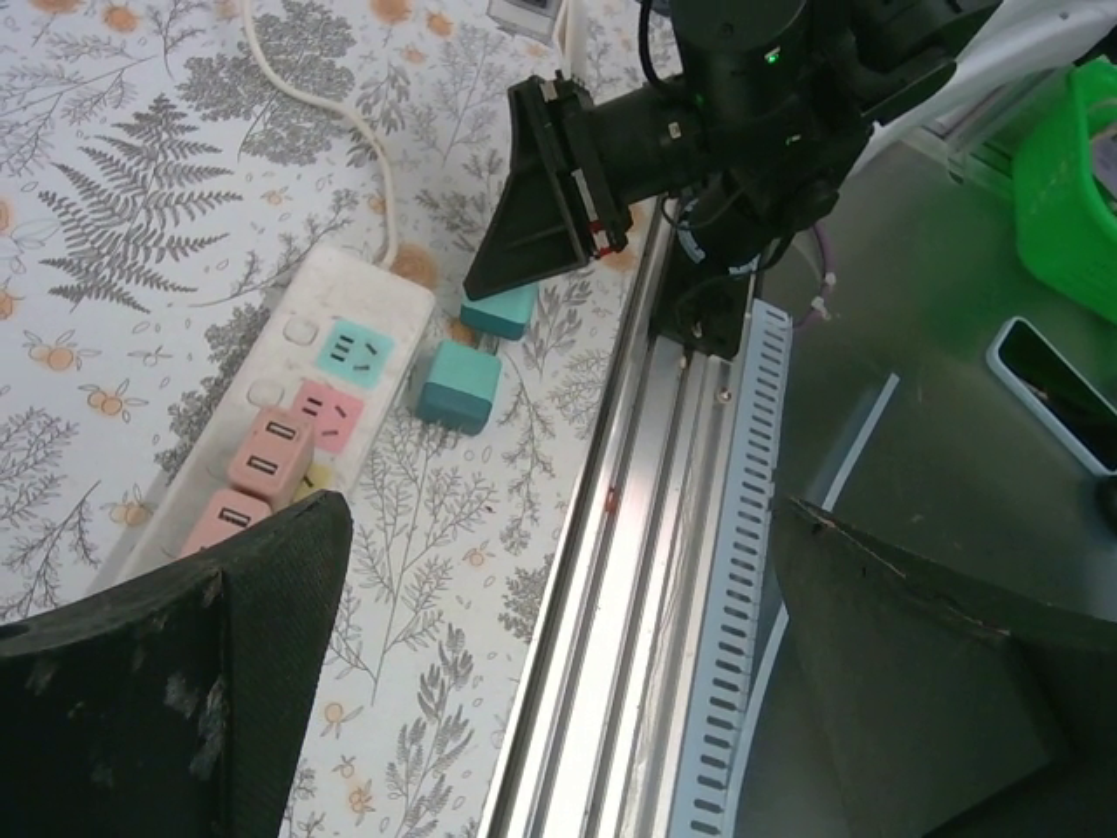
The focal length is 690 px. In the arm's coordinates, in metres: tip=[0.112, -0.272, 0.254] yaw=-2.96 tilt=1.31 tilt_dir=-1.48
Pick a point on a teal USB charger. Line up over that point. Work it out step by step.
Teal USB charger: pixel (503, 311)
Going straight down, the gripper lands at: (416, 637)
Gap right in the image: about 0.033 m
Gap up in the image: about 0.191 m
Image right, in the arm's axes = (cos(yaw), sin(yaw)) = (cos(-2.96), sin(-2.96)) = (-0.984, -0.181)
Image up, in the arm's axes = (-sin(yaw), cos(yaw)) = (0.181, -0.984)
Move = gap right * image right + gap up * image up = 0.033 * (-0.984, -0.181) + 0.191 * (0.181, -0.984) = (0.002, -0.194) m
Goal = tip + move = (0.112, -0.272) + (0.002, -0.194) = (0.114, -0.466) m
Length of the move = sqrt(0.002^2 + (-0.194)^2) = 0.194 m
Lined up to begin with (within 0.02 m)? 0.194 >= 0.02, so no
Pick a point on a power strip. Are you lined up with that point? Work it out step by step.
Power strip: pixel (315, 384)
Going straight down, the gripper lands at: (416, 637)
Gap right in the image: about -0.069 m
Gap up in the image: about 0.123 m
Image right, in the arm's axes = (cos(yaw), sin(yaw)) = (cos(-2.96), sin(-2.96)) = (-0.984, -0.181)
Image up, in the arm's axes = (-sin(yaw), cos(yaw)) = (0.181, -0.984)
Move = gap right * image right + gap up * image up = -0.069 * (-0.984, -0.181) + 0.123 * (0.181, -0.984) = (0.090, -0.109) m
Goal = tip + move = (0.112, -0.272) + (0.090, -0.109) = (0.202, -0.381) m
Length of the move = sqrt(0.090^2 + (-0.109)^2) = 0.141 m
Lined up (within 0.02 m)? 0.141 >= 0.02, so no
